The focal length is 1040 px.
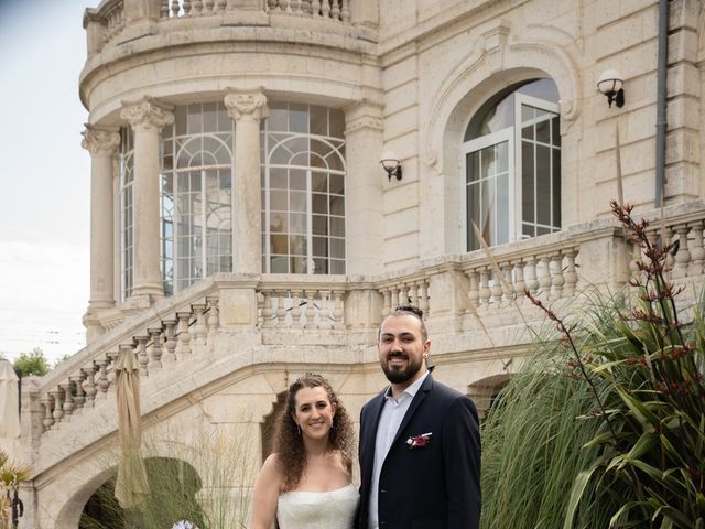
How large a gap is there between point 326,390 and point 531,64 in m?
8.62

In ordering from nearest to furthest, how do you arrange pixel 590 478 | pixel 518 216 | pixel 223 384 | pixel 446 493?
pixel 446 493 → pixel 590 478 → pixel 223 384 → pixel 518 216

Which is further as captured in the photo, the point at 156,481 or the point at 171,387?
the point at 171,387

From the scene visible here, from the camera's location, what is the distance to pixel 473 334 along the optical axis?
889 cm

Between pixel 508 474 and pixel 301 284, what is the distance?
598 cm

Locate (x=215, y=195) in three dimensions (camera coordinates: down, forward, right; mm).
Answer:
(-942, 14203, -1876)

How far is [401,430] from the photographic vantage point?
3699 millimetres

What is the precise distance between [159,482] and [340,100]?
7785 mm

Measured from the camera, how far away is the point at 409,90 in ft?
44.5

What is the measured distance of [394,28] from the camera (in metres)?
13.8

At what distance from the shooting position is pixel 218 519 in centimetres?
660

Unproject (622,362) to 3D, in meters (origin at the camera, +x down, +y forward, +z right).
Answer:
(0.39, 4.14, 1.08)

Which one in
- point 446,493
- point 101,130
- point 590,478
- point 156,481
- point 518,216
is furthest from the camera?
point 101,130

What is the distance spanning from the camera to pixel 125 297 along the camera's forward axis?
15266 mm

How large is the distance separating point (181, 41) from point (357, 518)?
10.5 metres

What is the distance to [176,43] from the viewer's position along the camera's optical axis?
13.6 meters

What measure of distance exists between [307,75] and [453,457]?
10533mm

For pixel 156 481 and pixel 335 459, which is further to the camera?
pixel 156 481

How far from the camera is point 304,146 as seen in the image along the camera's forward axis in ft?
46.3

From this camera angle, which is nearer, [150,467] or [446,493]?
[446,493]

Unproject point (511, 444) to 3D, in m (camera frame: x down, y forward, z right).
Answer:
(0.79, 4.54, 0.70)

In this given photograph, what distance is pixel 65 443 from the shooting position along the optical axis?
1078 cm

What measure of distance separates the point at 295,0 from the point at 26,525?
24.7ft
